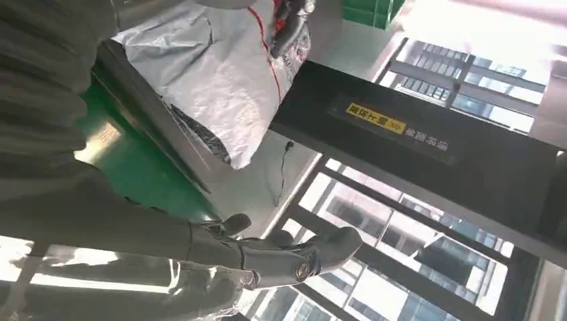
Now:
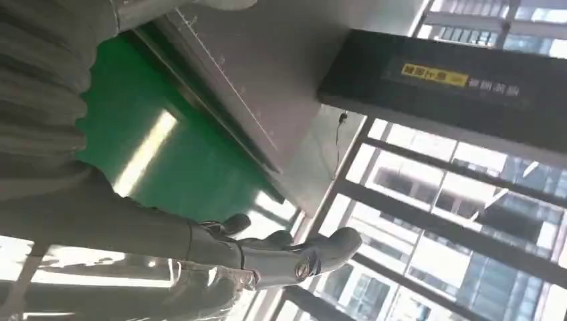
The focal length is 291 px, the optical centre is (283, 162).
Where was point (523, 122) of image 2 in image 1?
[448, 177]
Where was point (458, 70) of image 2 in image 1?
[398, 118]
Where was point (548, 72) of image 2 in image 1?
[473, 133]
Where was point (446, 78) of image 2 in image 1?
[386, 123]
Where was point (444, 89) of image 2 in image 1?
[383, 134]
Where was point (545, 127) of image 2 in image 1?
[466, 184]
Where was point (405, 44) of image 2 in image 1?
[352, 84]
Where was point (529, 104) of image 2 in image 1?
[454, 160]
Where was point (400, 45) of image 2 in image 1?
[348, 85]
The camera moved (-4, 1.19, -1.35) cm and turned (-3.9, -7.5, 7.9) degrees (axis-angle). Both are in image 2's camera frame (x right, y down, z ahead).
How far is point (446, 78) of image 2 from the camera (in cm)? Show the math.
In image 1: (386, 123)
Lens distortion: small
With the camera's turn undone = (386, 123) rotated by (3.9, 7.5, -7.9) degrees = (424, 82)
Shift in x = 424 - 446 = -22 px
Pixels from centre = 424 - 283 = 141 px
Depth = (focal length · move right - pixels from centre · move ahead) / shift = (291 · (-4) - 141 · (-1.35)) / (-22) = (-1164 - (-190.35)) / (-22) = -973.65 / (-22) = 44.3 cm
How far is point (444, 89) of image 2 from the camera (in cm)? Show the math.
In image 1: (383, 134)
Lens distortion: small
With the camera's turn undone = (383, 134) rotated by (3.9, 7.5, -7.9) degrees = (422, 95)
Shift in x = 422 - 444 = -22 px
Pixels from centre = 422 - 283 = 139 px
Depth = (focal length · move right - pixels from centre · move ahead) / shift = (291 · (-4) - 139 · (-1.35)) / (-22) = (-1164 - (-187.65)) / (-22) = -976.35 / (-22) = 44.4 cm
